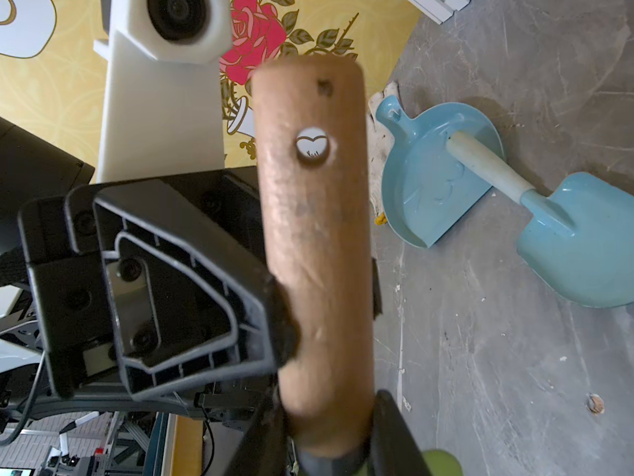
| fingertip-to-shovel at (x=590, y=241) lateral offset | right: 7.2 in |
| the shovel at (x=590, y=241) forward offset from fingertips along the gripper's pointing direction | 5.8 in |
